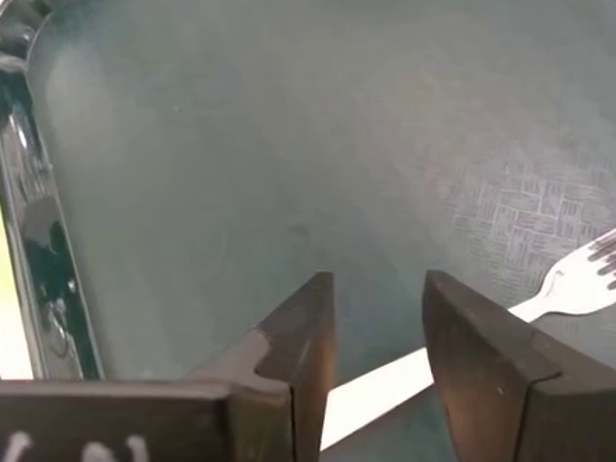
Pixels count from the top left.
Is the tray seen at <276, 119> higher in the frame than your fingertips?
yes
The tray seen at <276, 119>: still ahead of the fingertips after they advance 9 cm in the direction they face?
yes
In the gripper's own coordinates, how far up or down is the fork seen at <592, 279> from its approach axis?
1.3 in down
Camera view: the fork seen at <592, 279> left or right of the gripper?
right
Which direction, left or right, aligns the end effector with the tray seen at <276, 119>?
left
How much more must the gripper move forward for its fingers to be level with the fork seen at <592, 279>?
~2.7 in
